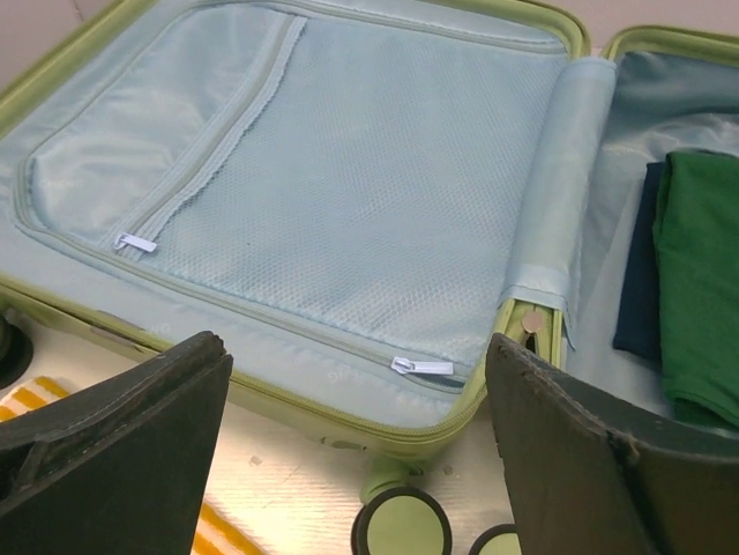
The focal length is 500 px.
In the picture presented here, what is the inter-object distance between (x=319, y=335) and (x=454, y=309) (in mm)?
84

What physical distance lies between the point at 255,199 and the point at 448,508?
10.28 inches

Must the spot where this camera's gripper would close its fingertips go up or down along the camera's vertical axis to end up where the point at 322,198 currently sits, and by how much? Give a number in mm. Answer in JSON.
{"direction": "up", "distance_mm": 79}

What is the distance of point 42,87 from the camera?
0.406 meters

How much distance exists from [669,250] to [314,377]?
29.3 centimetres

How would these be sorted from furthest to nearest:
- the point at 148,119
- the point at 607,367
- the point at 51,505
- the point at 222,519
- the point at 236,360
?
the point at 148,119 > the point at 607,367 > the point at 222,519 > the point at 236,360 > the point at 51,505

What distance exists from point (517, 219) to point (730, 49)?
0.871 feet

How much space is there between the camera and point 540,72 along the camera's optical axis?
42.7cm

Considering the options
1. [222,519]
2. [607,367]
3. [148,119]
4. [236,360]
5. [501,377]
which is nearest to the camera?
[501,377]

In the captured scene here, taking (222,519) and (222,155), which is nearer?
(222,519)

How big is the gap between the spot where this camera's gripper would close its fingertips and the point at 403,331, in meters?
0.155

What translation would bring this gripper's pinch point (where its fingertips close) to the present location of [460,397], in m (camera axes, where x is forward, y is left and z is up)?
(0.118, -0.054, -0.045)

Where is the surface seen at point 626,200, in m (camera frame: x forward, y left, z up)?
(0.466, -0.241, 0.072)

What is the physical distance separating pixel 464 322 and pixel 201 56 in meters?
0.351

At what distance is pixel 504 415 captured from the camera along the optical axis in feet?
0.410

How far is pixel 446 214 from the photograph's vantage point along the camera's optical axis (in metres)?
0.359

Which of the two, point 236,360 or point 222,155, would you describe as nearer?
point 236,360

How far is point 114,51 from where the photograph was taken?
1.451ft

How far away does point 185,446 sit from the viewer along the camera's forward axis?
0.116m

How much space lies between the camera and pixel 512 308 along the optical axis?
0.287m

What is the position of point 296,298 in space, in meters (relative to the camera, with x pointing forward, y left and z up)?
(0.323, 0.047, -0.014)

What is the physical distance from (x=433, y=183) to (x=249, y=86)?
0.652ft

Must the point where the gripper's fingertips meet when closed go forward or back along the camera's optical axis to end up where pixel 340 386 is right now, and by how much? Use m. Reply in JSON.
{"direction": "forward", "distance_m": 0.127}

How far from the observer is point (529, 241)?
12.38 inches

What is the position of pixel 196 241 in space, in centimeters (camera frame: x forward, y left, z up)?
(35.5, 12.3, 2.6)

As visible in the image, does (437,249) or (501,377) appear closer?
(501,377)

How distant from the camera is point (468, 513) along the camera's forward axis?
1.086ft
